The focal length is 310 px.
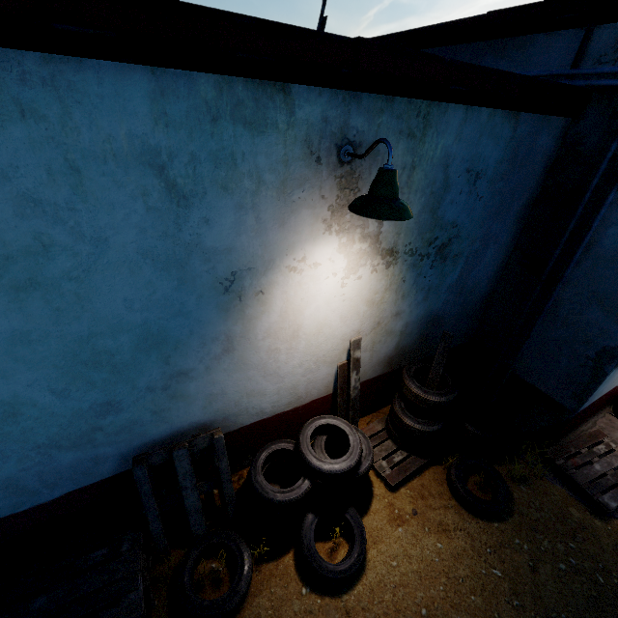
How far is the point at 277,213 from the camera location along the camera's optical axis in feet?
7.76

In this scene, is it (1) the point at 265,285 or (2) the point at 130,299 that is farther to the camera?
(1) the point at 265,285

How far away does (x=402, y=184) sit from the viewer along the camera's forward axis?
2795mm

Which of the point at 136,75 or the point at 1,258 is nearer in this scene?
the point at 136,75

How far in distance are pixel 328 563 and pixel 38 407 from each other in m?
2.86

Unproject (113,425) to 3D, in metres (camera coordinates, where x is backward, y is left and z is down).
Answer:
(-2.64, 1.67, 0.99)

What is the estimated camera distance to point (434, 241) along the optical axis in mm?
3410

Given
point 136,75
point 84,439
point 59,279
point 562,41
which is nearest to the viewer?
point 136,75

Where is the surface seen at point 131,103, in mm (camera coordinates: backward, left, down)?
(-1651, 947, -1097)

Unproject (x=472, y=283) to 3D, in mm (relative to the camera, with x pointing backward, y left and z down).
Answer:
(-4242, -2247, -351)

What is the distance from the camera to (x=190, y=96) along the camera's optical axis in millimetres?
1753

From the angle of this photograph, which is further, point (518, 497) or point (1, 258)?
point (518, 497)

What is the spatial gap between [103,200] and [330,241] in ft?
5.50

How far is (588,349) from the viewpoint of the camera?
377 cm

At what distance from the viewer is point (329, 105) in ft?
7.02

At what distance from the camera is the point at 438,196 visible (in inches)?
122

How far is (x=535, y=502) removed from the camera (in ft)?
12.5

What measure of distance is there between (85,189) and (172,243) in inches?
21.4

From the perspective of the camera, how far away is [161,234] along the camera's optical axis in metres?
2.05

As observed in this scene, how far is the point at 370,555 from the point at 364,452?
39.8 inches

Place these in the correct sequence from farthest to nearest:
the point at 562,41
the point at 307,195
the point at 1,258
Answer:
the point at 562,41 → the point at 307,195 → the point at 1,258

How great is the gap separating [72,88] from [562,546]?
574 centimetres

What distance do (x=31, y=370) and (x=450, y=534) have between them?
4266 mm
